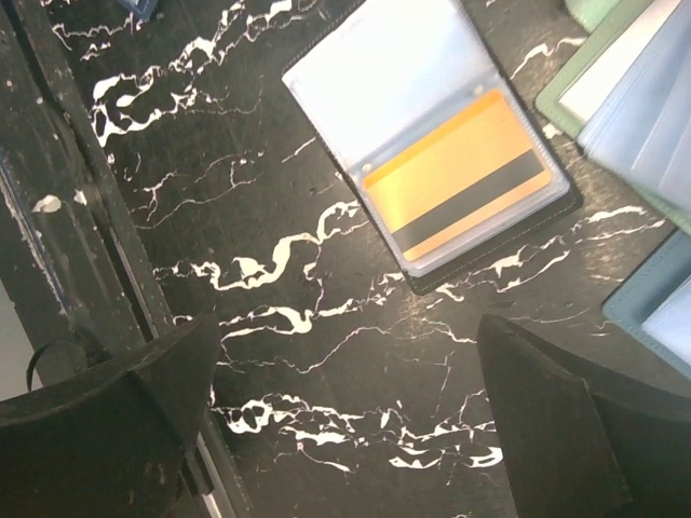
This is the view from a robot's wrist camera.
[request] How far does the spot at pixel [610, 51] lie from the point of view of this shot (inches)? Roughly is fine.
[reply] 9 inches.
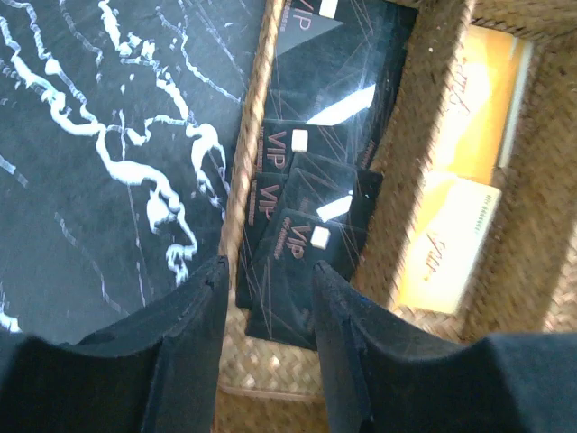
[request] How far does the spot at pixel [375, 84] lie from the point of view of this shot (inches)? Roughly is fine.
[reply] 9 inches.
